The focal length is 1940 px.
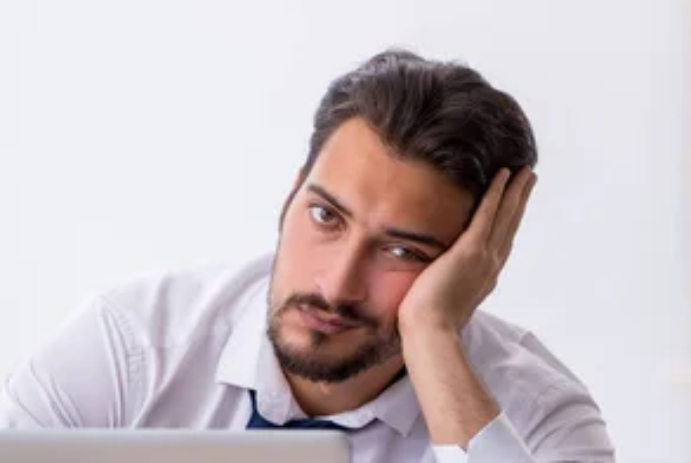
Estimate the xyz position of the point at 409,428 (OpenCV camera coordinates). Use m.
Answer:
(0.06, 0.20, 1.94)

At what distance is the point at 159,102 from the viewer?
18.2 feet

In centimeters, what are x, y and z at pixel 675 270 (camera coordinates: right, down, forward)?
(94, 11, 551)

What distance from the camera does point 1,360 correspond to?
18.1 feet

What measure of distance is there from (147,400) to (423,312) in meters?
0.32

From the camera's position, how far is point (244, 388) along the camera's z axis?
197 centimetres

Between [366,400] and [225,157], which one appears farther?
[225,157]

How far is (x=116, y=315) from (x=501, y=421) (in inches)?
18.2

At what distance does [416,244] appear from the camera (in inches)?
74.9

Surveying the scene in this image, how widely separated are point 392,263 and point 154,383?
0.29 m

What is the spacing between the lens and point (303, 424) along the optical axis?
1965 millimetres

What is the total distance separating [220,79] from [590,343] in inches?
50.8

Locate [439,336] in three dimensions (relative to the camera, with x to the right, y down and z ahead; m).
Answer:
(0.09, 0.10, 1.83)

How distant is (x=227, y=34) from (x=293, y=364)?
372 cm

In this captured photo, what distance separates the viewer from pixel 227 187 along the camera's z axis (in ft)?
18.2

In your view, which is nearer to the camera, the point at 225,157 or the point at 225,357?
the point at 225,357

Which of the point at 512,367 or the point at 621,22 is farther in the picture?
the point at 621,22

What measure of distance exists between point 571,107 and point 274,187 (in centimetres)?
87

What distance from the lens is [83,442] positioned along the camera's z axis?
1.27 meters

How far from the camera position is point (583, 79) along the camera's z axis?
18.1 feet

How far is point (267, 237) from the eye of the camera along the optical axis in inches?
217
